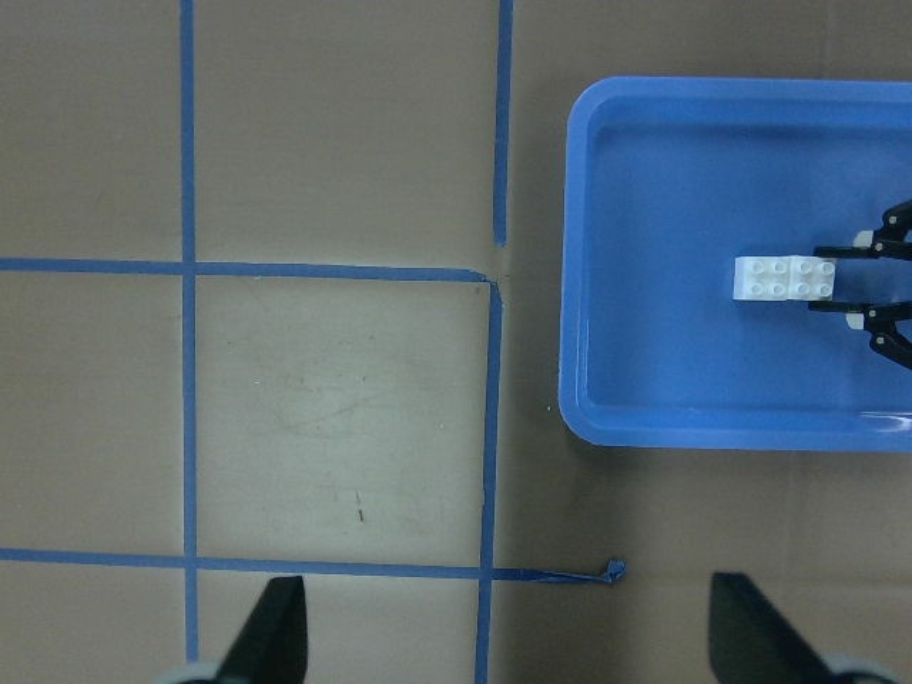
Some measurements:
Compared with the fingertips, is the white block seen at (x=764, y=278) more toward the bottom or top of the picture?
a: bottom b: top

b: top

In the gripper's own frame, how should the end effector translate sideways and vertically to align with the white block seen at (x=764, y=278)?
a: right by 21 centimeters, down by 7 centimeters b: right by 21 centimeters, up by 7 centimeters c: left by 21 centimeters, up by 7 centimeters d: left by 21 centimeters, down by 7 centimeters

b: right by 21 centimeters, up by 7 centimeters

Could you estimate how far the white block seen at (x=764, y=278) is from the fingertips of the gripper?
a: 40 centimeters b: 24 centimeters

a: 40 centimeters

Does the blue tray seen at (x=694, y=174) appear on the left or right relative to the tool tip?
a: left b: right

b: right

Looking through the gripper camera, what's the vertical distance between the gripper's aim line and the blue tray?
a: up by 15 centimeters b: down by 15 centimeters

a: up by 15 centimeters

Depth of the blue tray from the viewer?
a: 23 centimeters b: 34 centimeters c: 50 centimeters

c: 50 centimeters

